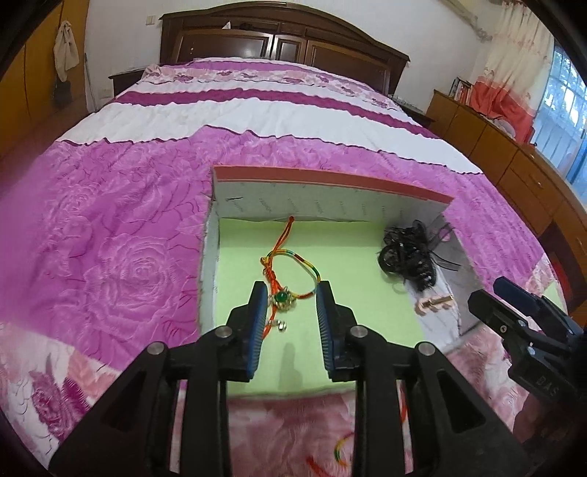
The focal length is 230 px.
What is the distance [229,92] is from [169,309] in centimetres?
74.0

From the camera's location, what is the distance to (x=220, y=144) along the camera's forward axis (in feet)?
1.120

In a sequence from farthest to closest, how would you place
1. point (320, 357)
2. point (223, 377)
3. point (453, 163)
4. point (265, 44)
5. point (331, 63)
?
point (331, 63), point (265, 44), point (453, 163), point (320, 357), point (223, 377)

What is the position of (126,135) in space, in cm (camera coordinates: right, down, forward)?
(-35.7, -21.5, 36.2)

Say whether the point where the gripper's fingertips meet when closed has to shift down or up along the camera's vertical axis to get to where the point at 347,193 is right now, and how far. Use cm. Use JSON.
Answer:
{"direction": "up", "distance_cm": 7.4}

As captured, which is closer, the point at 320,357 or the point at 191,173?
the point at 320,357

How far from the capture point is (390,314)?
0.199 meters

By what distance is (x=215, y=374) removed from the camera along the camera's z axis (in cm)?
5.6

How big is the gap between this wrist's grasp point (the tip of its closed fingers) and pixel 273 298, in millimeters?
61

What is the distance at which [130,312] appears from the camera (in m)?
0.150

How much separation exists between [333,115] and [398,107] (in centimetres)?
89.3

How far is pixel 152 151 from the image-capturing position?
0.331 m

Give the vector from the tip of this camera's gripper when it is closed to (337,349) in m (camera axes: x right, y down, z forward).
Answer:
(0.017, 0.007, -0.059)

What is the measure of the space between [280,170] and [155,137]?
359 millimetres

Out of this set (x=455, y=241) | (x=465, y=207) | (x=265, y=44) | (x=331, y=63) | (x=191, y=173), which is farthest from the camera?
(x=331, y=63)

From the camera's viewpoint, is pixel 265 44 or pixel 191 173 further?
pixel 265 44

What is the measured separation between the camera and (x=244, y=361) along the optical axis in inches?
2.63

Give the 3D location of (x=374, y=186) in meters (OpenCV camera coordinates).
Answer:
(0.081, -0.047, 0.204)

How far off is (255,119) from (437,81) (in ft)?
7.416

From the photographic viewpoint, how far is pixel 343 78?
4.018 ft

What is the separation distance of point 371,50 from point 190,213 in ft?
6.537

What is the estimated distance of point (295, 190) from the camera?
0.652 ft

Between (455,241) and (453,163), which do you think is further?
(453,163)

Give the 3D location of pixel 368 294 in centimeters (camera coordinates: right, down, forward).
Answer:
(7.9, 6.0, 21.2)

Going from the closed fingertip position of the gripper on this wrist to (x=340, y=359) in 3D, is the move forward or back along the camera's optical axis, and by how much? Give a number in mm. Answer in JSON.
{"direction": "back", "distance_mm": 63}

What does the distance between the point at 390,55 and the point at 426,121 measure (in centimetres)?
67.3

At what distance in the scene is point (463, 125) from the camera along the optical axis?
52.53 inches
